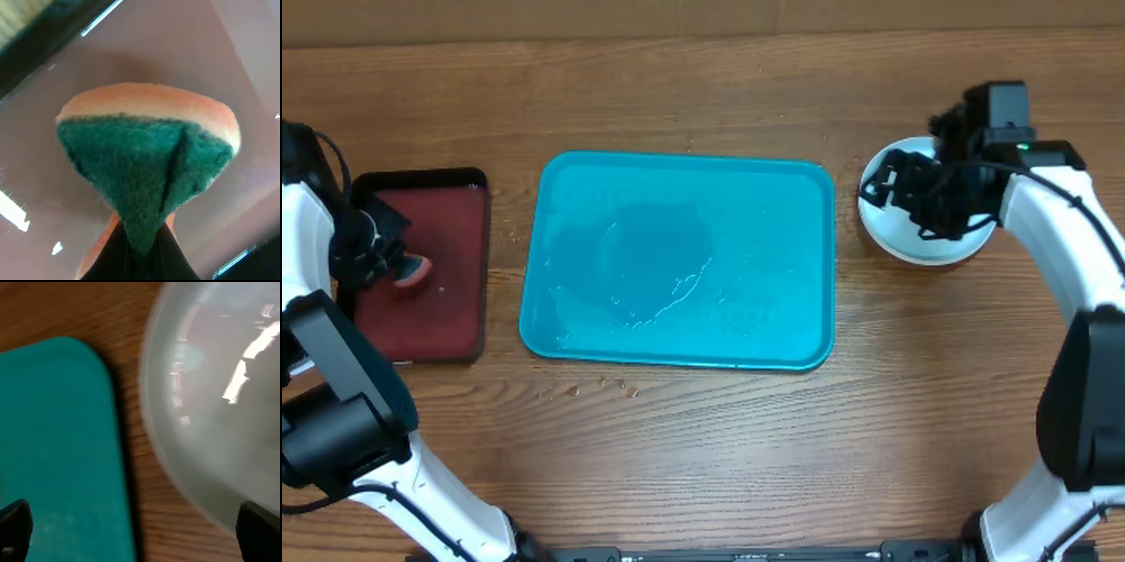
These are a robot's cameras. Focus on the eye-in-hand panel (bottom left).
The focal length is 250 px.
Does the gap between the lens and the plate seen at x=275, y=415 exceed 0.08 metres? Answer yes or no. Yes.
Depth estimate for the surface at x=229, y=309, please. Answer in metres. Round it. 0.14 metres.
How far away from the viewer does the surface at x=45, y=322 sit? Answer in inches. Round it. 9 inches.
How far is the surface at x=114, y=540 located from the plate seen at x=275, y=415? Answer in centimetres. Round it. 16 centimetres.
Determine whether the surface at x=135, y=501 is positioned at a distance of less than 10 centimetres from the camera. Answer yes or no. No.
